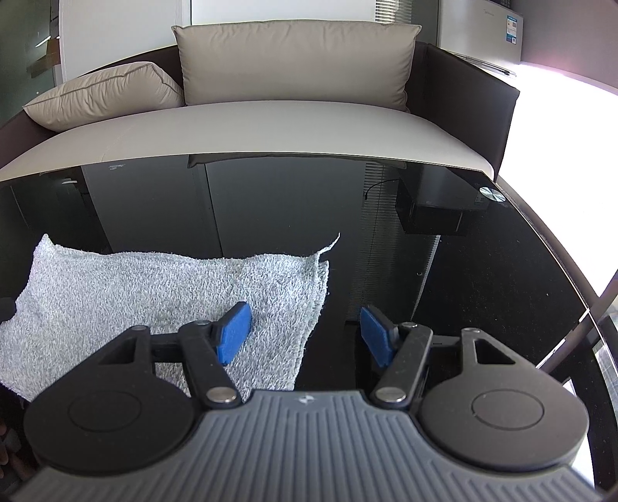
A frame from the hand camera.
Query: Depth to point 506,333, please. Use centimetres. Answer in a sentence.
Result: In camera coordinates, point 506,333 has a depth of 15 centimetres.
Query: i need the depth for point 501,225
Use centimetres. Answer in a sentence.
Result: The depth of point 501,225 is 26 centimetres.
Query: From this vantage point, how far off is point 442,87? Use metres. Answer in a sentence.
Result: From the lens, point 442,87 is about 0.82 metres away.
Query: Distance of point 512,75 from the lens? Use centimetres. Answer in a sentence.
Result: In this image, the depth of point 512,75 is roughly 94 centimetres.
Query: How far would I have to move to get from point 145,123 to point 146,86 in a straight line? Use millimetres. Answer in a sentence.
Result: Measured in 3D, the distance from point 145,123 to point 146,86 is 253 millimetres.
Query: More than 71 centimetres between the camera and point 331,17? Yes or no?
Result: yes
